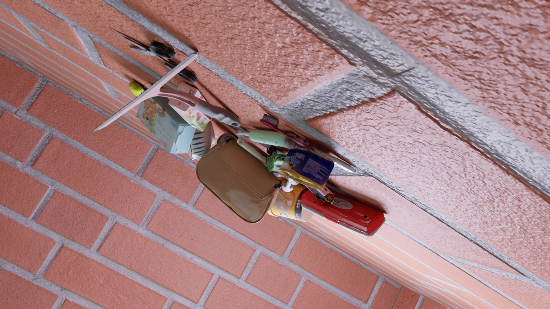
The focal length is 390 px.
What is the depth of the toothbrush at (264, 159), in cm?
90.5
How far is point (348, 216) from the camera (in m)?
0.916
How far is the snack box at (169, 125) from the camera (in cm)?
91.2
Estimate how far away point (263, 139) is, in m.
0.757
